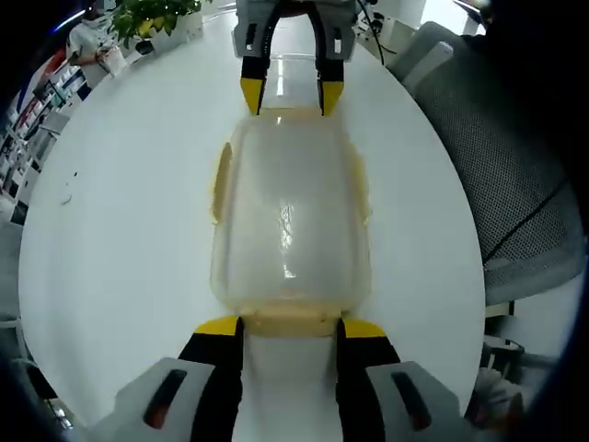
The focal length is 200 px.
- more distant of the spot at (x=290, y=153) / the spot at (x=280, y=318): the spot at (x=290, y=153)
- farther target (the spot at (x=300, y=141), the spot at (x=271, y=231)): the spot at (x=300, y=141)
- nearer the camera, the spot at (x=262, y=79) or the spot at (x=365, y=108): the spot at (x=262, y=79)
